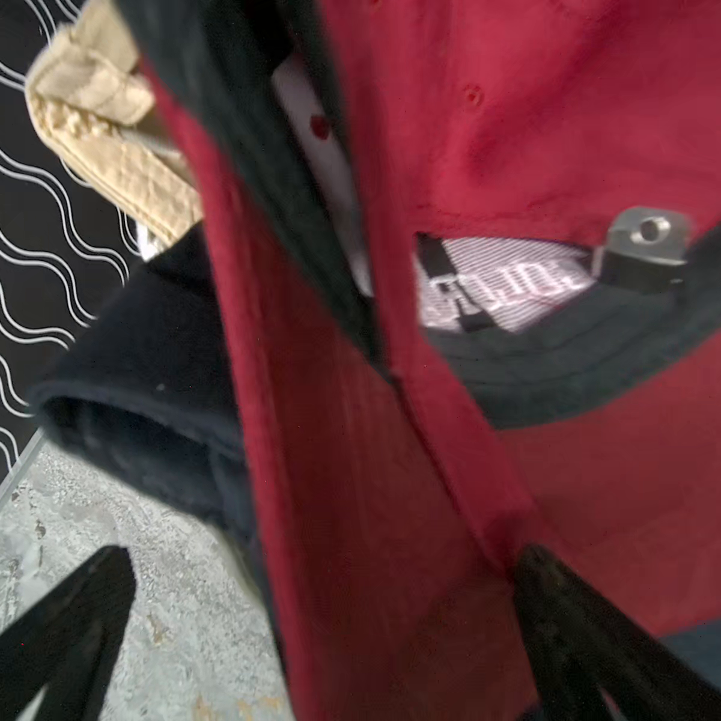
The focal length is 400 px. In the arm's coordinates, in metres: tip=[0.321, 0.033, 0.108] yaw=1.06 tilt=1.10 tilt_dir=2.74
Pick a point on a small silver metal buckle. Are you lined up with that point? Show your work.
Small silver metal buckle: pixel (647, 246)
Where the gripper would land, going straight down: (369, 603)
Gap right in the picture ~ 0.100 m
Gap up in the picture ~ 0.078 m
Picture right, in the arm's axes = (cos(yaw), sin(yaw)) = (cos(1.06), sin(1.06)) = (0.489, 0.872)
Picture up, in the arm's axes = (-sin(yaw), cos(yaw)) = (-0.872, 0.489)
Move = gap right * picture right + gap up * picture up = 0.100 * (0.489, 0.872) + 0.078 * (-0.872, 0.489) = (-0.019, 0.125) m
Target = tip + move = (0.321, 0.033) + (-0.019, 0.125) = (0.302, 0.158) m
Length of the move = sqrt((-0.019)**2 + 0.125**2) = 0.126 m
Lined up (within 0.02 m)? 0.126 >= 0.02, so no
